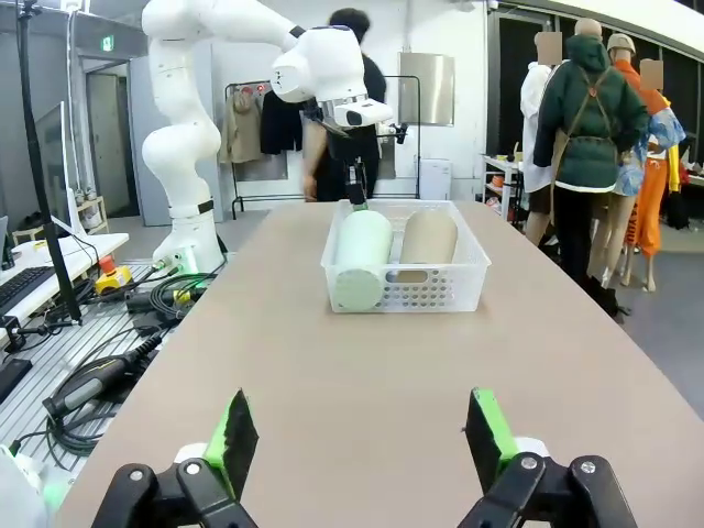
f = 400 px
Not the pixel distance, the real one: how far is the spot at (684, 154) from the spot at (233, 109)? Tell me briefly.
~513cm
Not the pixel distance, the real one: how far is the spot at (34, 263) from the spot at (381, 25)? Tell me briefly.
~387cm
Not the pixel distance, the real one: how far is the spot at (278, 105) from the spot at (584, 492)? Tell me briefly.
~414cm
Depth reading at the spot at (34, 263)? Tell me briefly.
Its depth is about 97cm.
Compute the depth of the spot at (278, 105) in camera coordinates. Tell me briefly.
About 372cm.
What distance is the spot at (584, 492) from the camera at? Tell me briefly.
It's roughly 8cm from the lens.
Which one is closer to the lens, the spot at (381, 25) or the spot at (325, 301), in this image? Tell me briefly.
The spot at (325, 301), I think.
